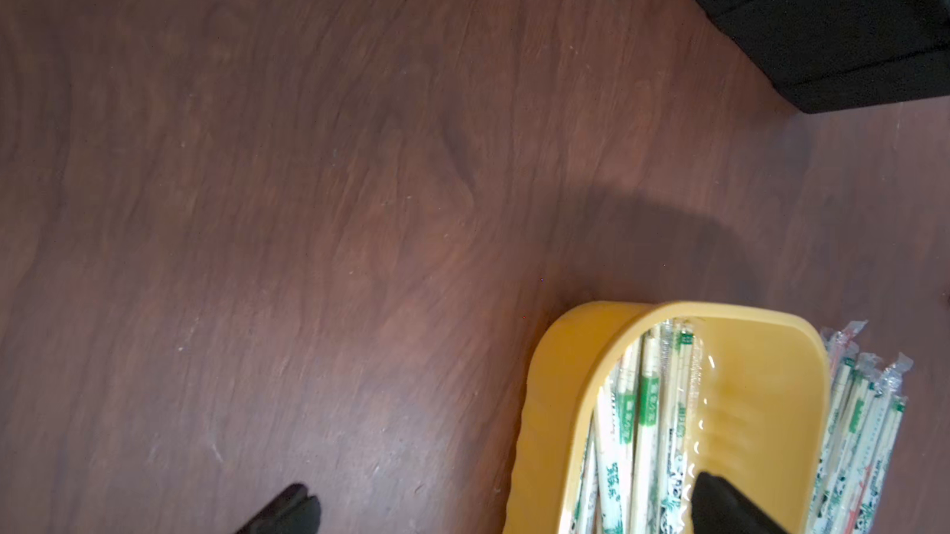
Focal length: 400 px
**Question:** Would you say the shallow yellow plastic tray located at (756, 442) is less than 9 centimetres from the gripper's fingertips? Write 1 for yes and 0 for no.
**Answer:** 0

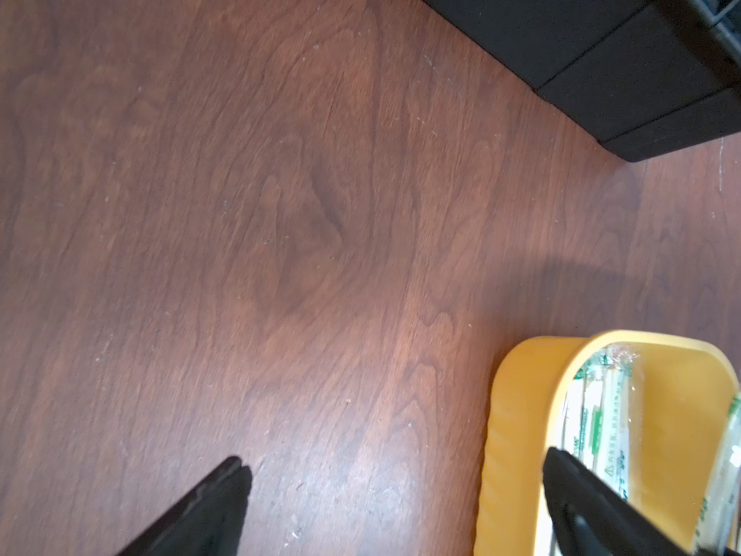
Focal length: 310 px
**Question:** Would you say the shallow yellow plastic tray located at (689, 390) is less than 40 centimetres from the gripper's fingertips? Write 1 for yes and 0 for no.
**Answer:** 1

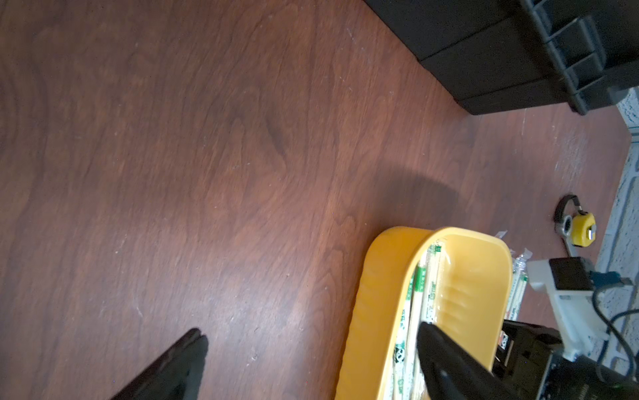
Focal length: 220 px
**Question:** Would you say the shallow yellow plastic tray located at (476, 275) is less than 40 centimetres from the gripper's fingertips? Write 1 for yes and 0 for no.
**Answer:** 1

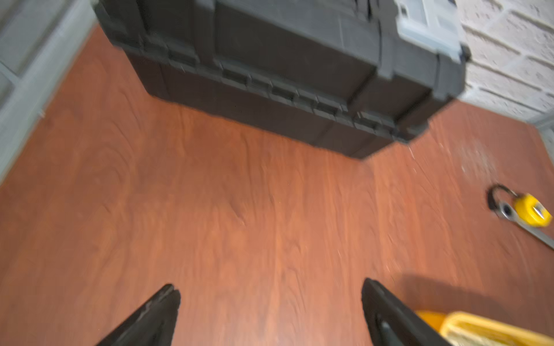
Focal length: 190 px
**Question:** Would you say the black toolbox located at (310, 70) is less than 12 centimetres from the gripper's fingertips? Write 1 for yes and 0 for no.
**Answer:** 0

